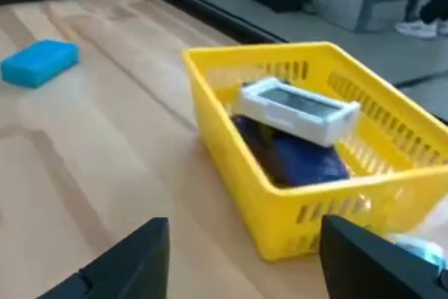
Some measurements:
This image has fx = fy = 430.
right shift needed to reach the teal charger block at pixel (45, 59)? Return a boolean.
Answer:
false
Relative to my fingertips, how far to the side is the yellow tray at pixel (407, 157)? In cm, please.
Answer:
About 9.6cm right.
The teal charger block at pixel (45, 59) - up or down from the gripper axis in the wrist image?
Answer:
Up.
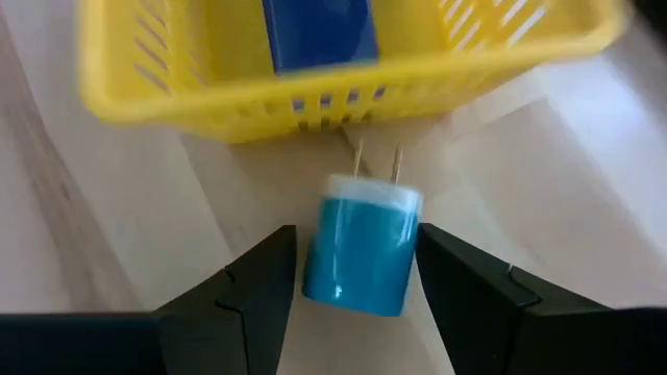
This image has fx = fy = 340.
right shift needed to reach the yellow tray at pixel (177, 67)? Return a boolean.
Answer:
false
The yellow tray at pixel (177, 67) - up or down from the gripper axis in the wrist image?
Answer:
Up.
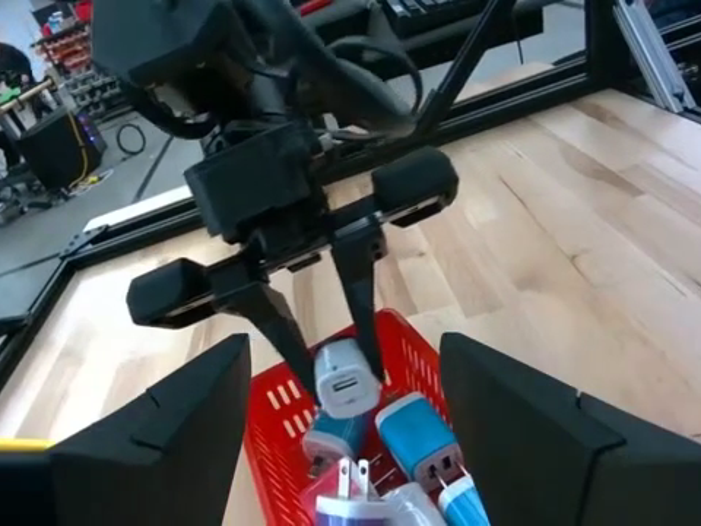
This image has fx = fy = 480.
right shift needed to reach the red tray at pixel (279, 418)? Return a boolean.
Answer:
false
The red tray at pixel (279, 418) - up or down from the gripper axis in the wrist image?
Answer:
Down.
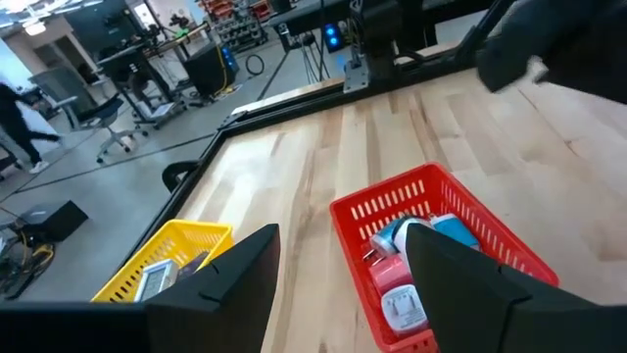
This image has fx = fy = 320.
right shift needed to reach the red tray at pixel (423, 192)? Return a boolean.
Answer:
true
